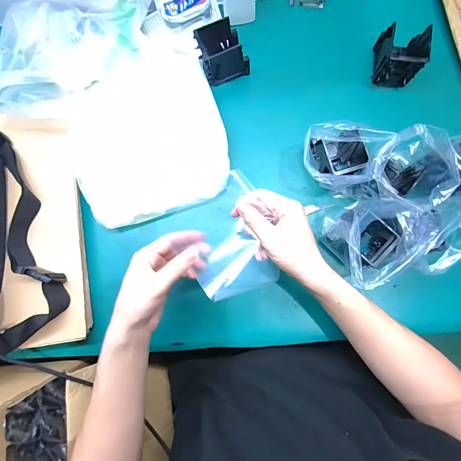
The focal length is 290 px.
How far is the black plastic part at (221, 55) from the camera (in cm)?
46.9
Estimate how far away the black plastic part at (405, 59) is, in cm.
45.7
